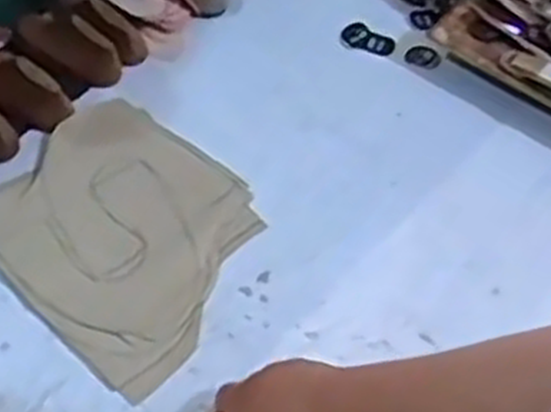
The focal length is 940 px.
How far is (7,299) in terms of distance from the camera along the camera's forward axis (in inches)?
33.15

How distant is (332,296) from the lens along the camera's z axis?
2.794ft

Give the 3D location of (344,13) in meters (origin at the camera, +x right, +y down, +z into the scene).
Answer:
(0.079, -0.220, 1.076)

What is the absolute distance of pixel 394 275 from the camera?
2.853 feet

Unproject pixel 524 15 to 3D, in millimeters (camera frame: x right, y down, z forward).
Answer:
(268, -206, 1000)

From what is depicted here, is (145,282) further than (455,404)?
Yes

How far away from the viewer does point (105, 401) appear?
78.7 centimetres

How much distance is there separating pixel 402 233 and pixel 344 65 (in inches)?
9.09

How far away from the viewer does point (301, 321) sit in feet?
2.727

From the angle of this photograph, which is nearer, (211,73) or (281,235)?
(281,235)

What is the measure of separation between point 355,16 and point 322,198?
258 mm

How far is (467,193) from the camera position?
0.936 metres

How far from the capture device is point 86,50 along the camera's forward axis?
3.273ft

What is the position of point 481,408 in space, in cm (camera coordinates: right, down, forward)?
(13.2, 13.0, 59.7)

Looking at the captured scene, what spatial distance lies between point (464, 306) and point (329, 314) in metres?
0.127

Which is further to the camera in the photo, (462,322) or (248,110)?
(248,110)

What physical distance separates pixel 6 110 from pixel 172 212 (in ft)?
0.695

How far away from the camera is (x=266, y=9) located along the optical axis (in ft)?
3.579

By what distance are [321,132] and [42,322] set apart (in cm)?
33.6

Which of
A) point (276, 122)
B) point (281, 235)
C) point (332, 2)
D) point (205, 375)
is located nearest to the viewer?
point (205, 375)

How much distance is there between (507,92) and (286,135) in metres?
0.239

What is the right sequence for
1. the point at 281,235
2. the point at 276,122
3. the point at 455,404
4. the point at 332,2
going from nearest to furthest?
1. the point at 455,404
2. the point at 281,235
3. the point at 276,122
4. the point at 332,2

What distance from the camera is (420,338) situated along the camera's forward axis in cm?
82.5
